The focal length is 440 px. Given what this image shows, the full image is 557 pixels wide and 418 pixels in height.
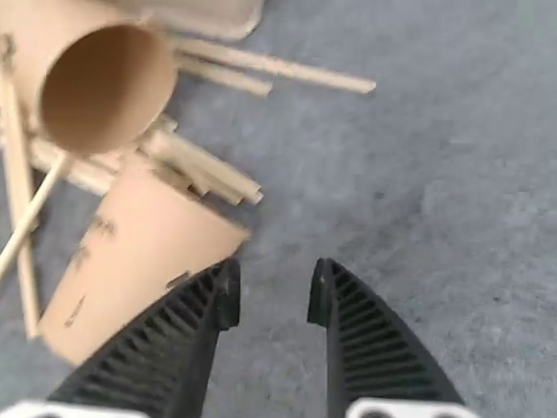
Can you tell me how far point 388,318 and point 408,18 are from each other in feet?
0.893

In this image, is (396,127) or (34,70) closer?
(34,70)

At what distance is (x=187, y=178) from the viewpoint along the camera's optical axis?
0.859 ft

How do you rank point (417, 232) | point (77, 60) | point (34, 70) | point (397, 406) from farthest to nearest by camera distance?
point (417, 232) → point (77, 60) → point (34, 70) → point (397, 406)

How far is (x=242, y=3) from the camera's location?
26.1 cm

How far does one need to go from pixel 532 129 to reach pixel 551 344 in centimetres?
14.6

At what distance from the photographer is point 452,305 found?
28.1 centimetres

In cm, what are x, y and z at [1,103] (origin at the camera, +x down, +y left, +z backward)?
(-5.8, 15.4, -24.5)

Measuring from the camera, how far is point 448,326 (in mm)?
278

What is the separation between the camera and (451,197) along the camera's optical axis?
29.4 cm

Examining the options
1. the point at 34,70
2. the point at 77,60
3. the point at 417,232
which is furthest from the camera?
the point at 417,232

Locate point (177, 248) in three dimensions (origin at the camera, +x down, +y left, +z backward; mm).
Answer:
(17, 43, -190)

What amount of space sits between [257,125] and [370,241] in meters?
0.102

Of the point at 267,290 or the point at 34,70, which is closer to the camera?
the point at 34,70

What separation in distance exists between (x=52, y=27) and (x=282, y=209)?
152 millimetres

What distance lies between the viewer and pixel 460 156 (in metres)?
0.301

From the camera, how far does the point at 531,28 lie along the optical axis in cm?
33.3

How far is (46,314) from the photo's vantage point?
8.03 inches

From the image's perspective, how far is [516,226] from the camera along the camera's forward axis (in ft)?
0.979

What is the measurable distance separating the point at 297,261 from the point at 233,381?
7.6cm

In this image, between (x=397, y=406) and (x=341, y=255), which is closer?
(x=397, y=406)

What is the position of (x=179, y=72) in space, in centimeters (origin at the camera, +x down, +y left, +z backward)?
(-8.6, 6.2, -27.6)

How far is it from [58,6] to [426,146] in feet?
0.743
